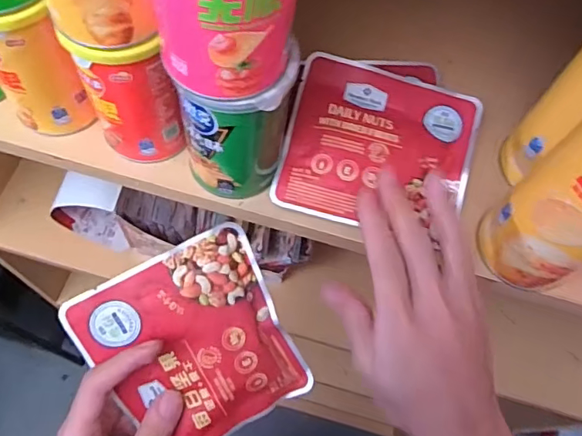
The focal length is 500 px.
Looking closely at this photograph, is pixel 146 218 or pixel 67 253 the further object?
pixel 67 253

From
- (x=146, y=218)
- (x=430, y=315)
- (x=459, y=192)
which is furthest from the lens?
(x=146, y=218)

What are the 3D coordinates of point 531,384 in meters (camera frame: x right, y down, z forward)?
(0.306, 0.212, 0.650)

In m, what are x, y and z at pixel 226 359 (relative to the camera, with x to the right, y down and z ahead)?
(-0.041, 0.088, 0.310)

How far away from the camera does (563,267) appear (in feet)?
1.00

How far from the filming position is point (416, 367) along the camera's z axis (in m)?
0.29

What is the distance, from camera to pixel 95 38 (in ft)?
0.84

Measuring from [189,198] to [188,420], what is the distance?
0.497 feet

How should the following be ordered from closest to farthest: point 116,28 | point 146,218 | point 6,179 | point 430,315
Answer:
point 116,28 < point 430,315 < point 146,218 < point 6,179

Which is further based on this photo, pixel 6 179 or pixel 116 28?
pixel 6 179

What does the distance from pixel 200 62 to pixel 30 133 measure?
20.7 centimetres

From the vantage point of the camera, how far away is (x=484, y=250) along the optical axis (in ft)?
1.15

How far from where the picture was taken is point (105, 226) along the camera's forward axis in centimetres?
64.8

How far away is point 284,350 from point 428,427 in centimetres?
9.8

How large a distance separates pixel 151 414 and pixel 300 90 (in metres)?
0.24

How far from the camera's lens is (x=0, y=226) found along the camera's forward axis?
66.6cm

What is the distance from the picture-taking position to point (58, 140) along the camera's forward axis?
0.37 metres

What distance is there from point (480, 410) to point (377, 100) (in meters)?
0.22

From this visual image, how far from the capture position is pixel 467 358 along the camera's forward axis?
29.4 cm

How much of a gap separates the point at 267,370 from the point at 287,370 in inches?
0.64

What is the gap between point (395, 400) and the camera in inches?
11.64

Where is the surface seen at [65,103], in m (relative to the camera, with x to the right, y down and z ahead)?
(-0.157, -0.079, 0.344)

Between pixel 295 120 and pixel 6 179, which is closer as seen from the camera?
pixel 295 120
